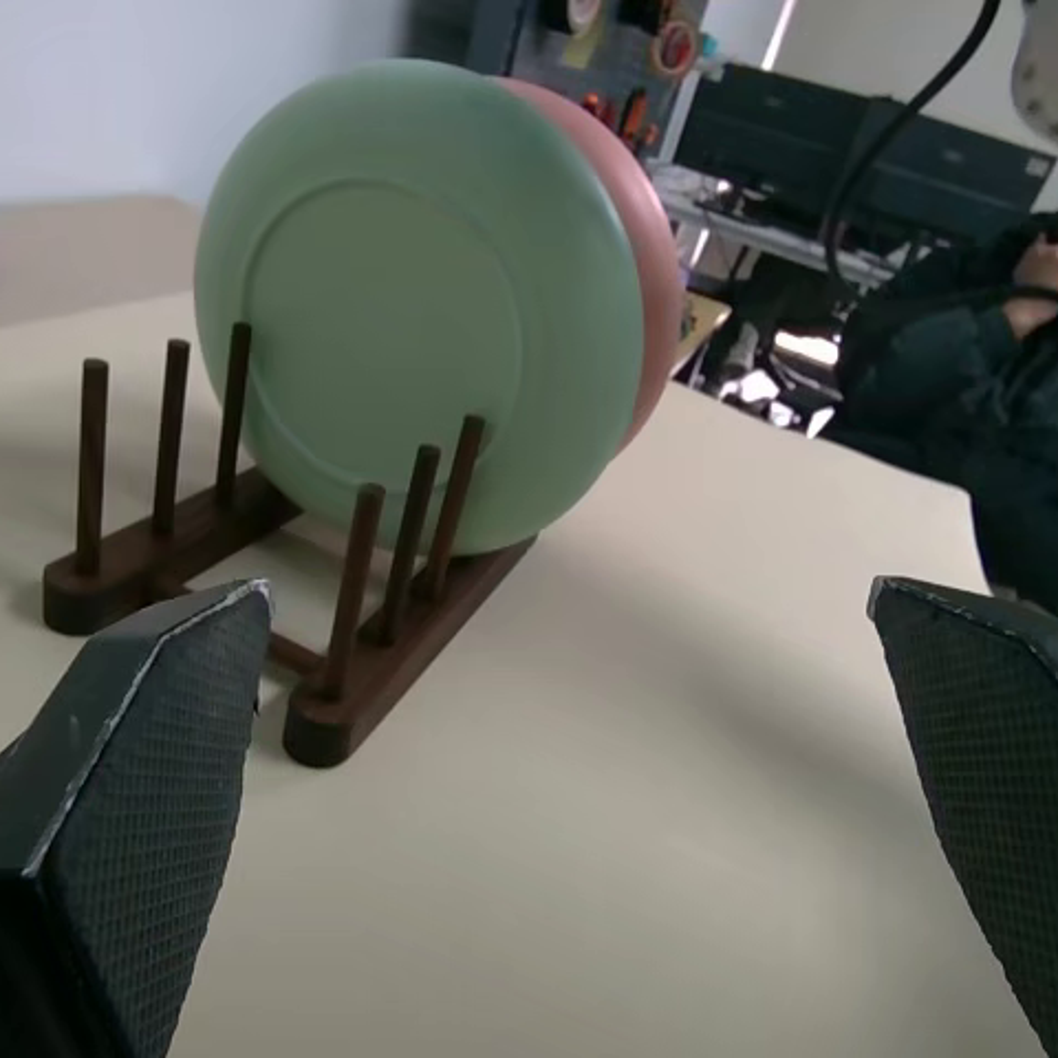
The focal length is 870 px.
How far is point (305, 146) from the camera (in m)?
0.291
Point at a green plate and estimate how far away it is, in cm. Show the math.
Position in the image: (419, 252)
Edge pixels: (304, 89), (539, 531)
Size in the image = sqrt((539 - 304)^2 + (531 - 89)^2) = 501 px
Real size: about 17.4 cm
Depth = focal length * real size / size in the image = 870 * 17.4 / 501 = 30.2 cm
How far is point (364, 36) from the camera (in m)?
0.934
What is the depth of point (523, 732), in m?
0.318
